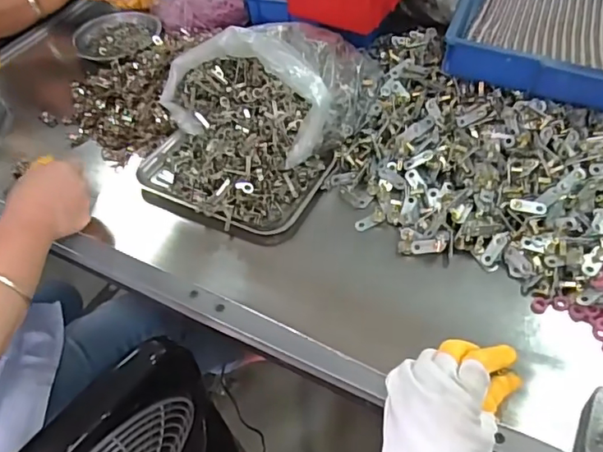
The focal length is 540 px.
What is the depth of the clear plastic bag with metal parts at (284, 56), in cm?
64.5
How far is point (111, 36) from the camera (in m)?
0.81
